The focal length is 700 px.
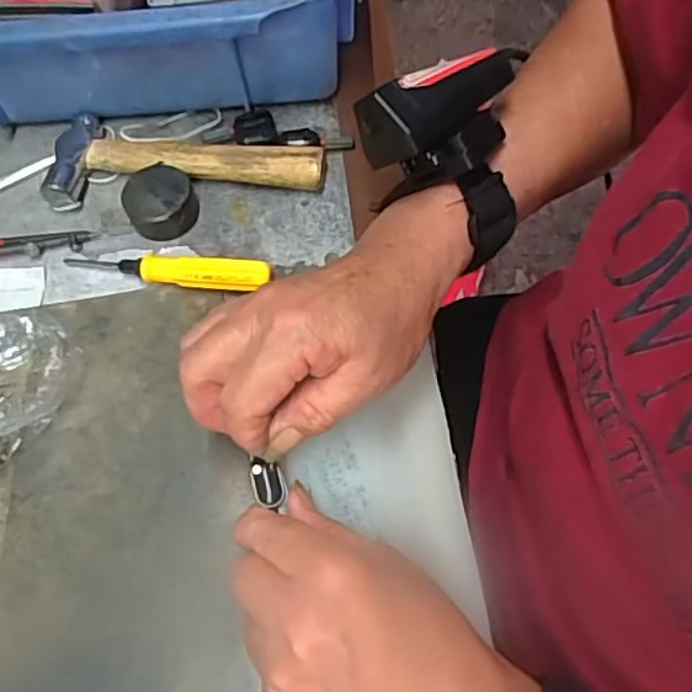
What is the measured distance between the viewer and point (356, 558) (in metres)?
0.251

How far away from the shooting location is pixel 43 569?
12.39 inches

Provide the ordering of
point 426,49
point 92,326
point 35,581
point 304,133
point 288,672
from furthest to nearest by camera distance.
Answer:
point 426,49 > point 304,133 > point 92,326 > point 35,581 > point 288,672

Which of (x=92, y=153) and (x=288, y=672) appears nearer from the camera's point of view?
(x=288, y=672)

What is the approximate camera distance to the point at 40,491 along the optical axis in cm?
33.1

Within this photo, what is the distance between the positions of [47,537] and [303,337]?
16.2cm

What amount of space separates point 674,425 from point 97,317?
0.281 m

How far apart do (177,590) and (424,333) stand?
0.157 m

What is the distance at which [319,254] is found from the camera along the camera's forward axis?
0.382 metres

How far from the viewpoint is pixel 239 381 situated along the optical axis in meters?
0.273

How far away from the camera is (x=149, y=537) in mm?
319

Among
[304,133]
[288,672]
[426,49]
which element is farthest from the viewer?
[426,49]

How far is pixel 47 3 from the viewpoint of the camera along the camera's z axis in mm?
444

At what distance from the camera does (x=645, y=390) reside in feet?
0.748

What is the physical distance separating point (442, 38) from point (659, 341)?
4.335 ft

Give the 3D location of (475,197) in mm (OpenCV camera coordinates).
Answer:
(56, -64, 300)

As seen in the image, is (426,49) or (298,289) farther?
(426,49)

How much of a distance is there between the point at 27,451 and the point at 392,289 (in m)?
0.197

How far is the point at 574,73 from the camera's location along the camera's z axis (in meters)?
0.317

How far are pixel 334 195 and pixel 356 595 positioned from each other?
0.235m

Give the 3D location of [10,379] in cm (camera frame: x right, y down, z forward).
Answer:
(-17.0, 1.7, 35.3)

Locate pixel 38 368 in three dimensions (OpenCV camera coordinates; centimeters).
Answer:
(-15.6, 1.2, 35.4)

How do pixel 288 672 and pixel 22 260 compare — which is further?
pixel 22 260
